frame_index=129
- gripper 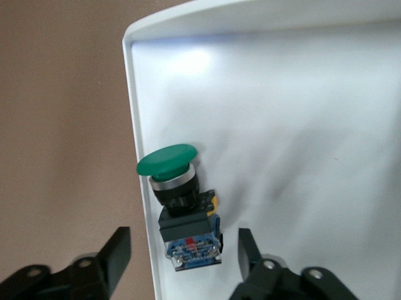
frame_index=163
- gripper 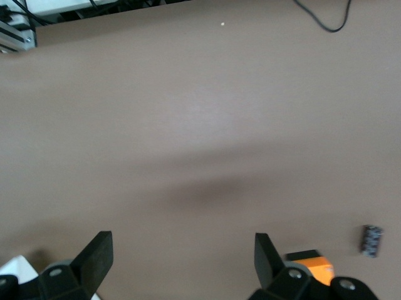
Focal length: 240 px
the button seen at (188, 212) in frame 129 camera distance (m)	0.163
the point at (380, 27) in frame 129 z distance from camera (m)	0.143
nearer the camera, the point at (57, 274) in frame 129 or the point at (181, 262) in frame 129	point at (57, 274) in frame 129
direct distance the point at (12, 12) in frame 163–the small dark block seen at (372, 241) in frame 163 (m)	0.901
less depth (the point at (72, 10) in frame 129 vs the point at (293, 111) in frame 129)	point at (293, 111) in frame 129
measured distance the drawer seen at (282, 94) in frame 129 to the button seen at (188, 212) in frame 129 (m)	0.100
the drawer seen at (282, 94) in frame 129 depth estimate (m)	0.159
